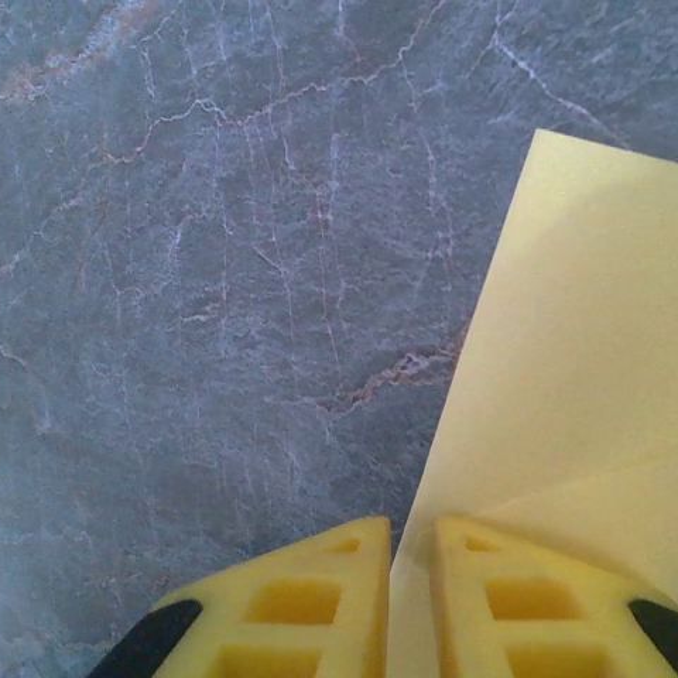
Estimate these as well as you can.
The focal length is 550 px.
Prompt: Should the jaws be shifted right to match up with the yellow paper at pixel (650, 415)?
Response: Yes.

